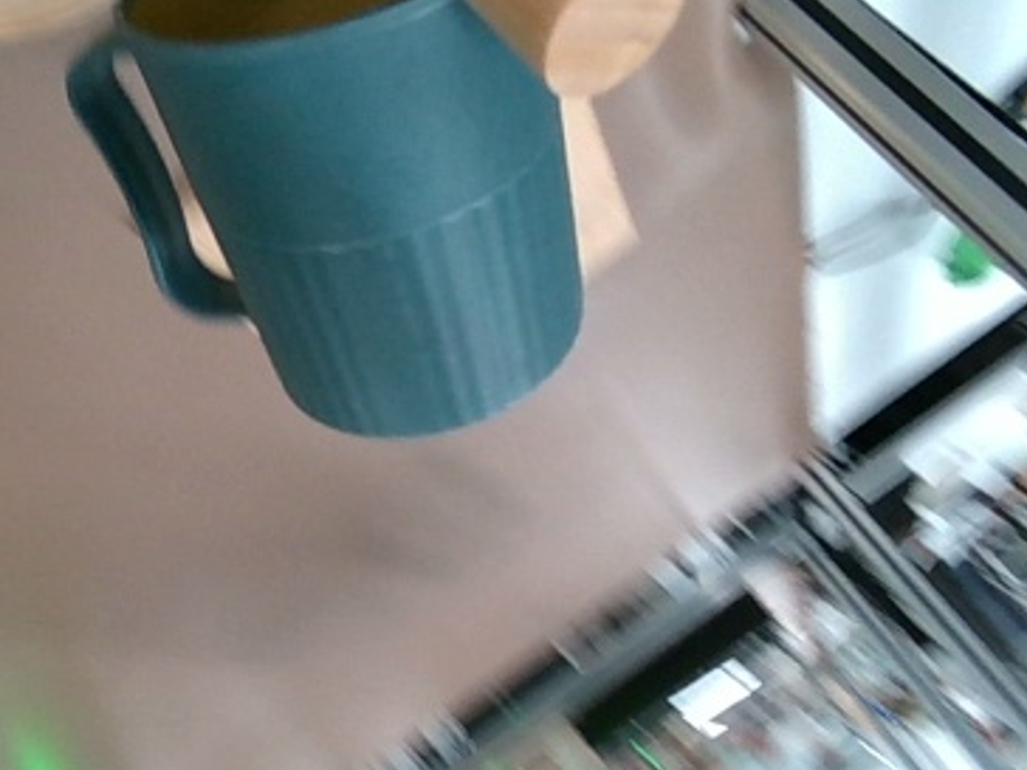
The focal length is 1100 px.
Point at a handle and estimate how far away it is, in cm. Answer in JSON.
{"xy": [100, 102], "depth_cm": 25.9}
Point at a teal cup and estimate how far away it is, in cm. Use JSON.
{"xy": [371, 153], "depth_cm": 19.5}
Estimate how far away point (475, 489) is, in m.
1.09
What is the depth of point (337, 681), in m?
1.35
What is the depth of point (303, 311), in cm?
22.7
